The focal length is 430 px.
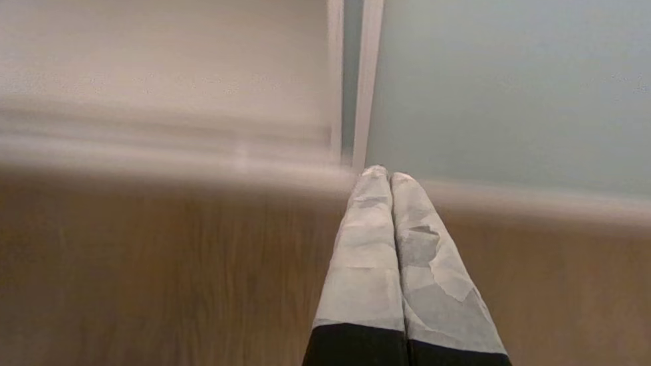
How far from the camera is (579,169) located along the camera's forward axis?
2.033 ft

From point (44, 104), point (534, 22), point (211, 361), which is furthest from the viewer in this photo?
point (44, 104)

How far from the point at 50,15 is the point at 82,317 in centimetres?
64.5

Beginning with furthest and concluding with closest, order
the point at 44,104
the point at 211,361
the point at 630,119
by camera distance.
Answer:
the point at 44,104 → the point at 211,361 → the point at 630,119

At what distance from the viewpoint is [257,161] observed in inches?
30.52

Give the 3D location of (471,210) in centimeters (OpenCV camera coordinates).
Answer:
(26.3, 5.0, 75.5)

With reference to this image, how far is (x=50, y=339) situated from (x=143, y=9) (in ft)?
2.227

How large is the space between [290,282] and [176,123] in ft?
1.191

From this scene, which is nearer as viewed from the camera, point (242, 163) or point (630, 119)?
point (630, 119)

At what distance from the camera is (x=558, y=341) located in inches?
27.36

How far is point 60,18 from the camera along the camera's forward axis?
93.6cm

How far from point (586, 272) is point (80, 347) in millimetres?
889

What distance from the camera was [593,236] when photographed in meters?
0.782

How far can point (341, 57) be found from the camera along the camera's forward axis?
502mm

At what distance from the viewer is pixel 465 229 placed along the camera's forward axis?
789mm

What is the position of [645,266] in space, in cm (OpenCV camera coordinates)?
(60.7, 15.7, 76.1)

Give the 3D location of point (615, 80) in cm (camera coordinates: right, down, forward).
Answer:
(33.1, -11.8, 47.2)

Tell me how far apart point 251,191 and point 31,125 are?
0.432 metres

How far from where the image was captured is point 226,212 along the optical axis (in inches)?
31.84

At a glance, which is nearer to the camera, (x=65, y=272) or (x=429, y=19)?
(x=429, y=19)

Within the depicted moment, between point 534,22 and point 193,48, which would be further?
point 193,48

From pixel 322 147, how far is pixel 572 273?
1.694ft

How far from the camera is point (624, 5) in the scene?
39.4 centimetres
